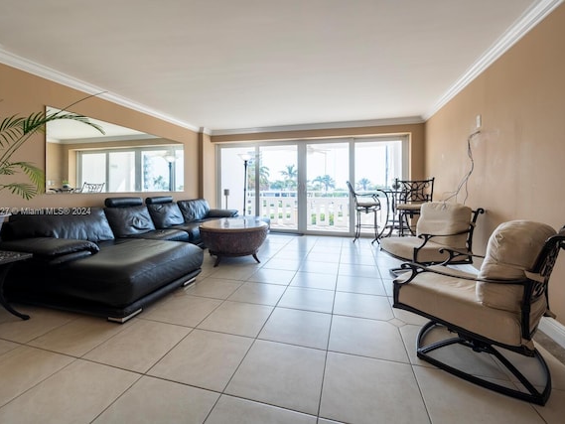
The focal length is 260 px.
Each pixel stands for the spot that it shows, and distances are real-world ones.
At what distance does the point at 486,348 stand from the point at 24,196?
12.7ft

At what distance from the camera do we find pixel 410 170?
4969 millimetres

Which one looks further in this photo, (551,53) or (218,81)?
(218,81)

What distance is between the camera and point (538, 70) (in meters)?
1.91

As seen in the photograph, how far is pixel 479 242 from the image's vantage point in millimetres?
2803

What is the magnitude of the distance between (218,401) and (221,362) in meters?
0.28

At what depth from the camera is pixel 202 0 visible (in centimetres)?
185

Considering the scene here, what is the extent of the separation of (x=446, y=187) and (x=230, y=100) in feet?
11.3

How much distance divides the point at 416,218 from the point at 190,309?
437 centimetres

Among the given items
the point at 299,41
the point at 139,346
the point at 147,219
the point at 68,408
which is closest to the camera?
the point at 68,408

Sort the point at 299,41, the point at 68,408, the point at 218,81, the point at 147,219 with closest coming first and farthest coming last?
the point at 68,408, the point at 299,41, the point at 218,81, the point at 147,219

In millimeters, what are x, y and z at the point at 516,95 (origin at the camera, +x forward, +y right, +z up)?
(2165, 1983, 983)

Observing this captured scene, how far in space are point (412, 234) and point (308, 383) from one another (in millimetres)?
3522

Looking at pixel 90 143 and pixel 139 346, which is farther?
pixel 90 143

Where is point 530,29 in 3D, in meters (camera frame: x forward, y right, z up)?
(2.01, 1.95, 1.44)

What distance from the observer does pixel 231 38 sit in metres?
2.31

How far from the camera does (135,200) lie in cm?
392

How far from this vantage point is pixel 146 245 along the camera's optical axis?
2588mm

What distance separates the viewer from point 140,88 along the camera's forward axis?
347cm

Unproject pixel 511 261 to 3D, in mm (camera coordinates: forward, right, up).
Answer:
(1264, 1133, -245)

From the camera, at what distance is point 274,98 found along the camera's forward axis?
3.86 m

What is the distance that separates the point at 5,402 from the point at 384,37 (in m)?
3.50
